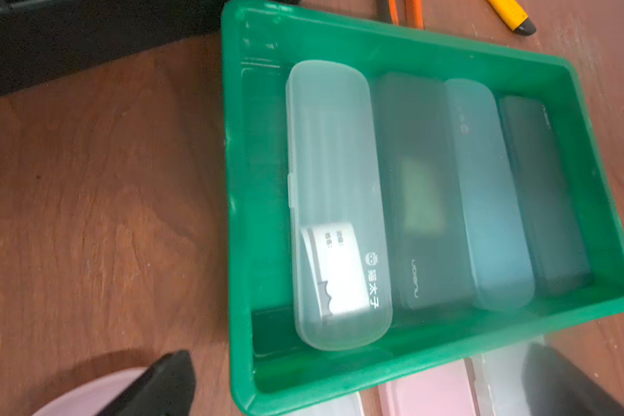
Operator: Approach-axis distance from fingertips to the pink pencil case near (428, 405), please. [centimeters]
Robot: 10.3
Operator: In the wrist view, how should the gripper be shifted to sit in line with the green storage box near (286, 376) in centimeters? Positive means right and up.
Robot: [-4.5, -11.6]
Operator: Is the pink pencil case leftward or rightward of the gripper?
Robot: right
Operator: Tell me whether the jaws would still fall short of the green storage box once pushed 10 cm along their axis.
Robot: nope
